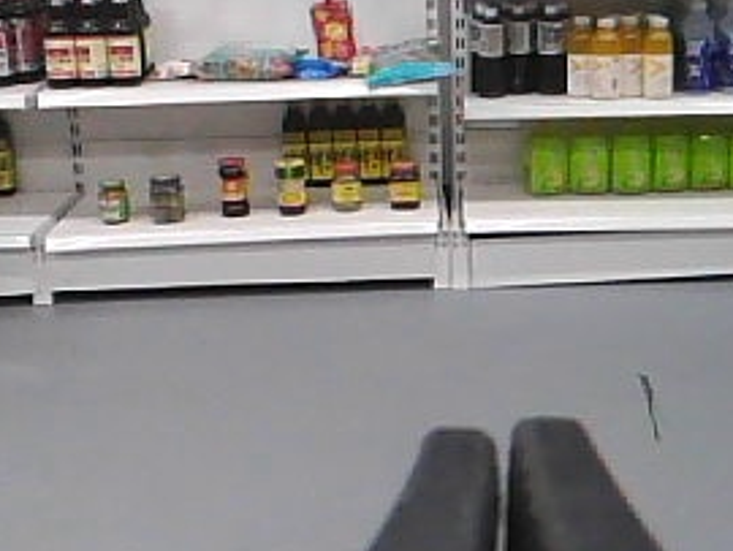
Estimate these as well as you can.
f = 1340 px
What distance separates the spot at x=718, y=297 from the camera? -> Roughly 2.93 metres
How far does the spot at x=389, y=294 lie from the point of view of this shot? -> Roughly 3.04 metres
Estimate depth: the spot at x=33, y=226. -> Roughly 3.16 metres
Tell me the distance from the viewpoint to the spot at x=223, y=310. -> Roughly 2.99 metres
